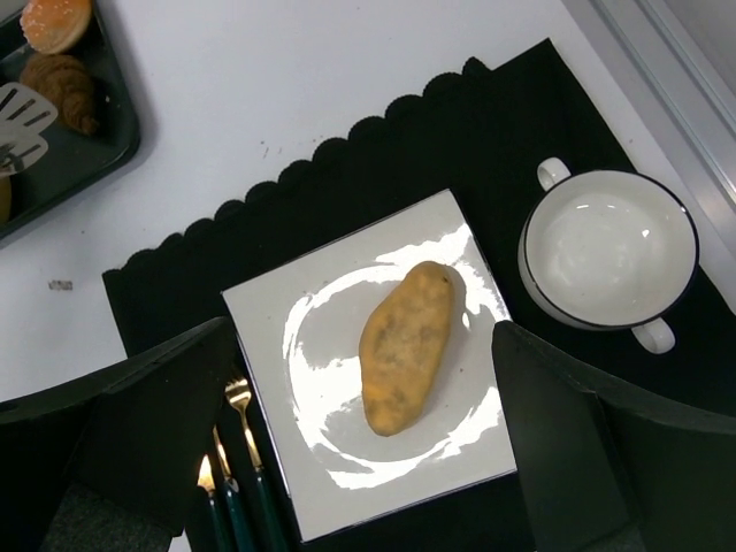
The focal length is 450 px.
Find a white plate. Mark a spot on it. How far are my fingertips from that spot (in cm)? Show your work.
Where the fingertips would meet: at (360, 330), depth: about 14.9 cm
White plate: at (300, 315), depth: about 37.5 cm
Ahead = object depth - fingertip depth = 37.5 - 14.9 = 22.6 cm
Right of the fingertips: about -5.8 cm
Down from the fingertips: about 1.6 cm
Straight-line distance = sqrt(ahead^2 + right^2 + down^2) = sqrt(22.6^2 + (-5.8)^2 + 1.6^2) = 23.4 cm
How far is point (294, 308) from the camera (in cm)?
37.7
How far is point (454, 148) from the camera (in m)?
0.369
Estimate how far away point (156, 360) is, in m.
0.103
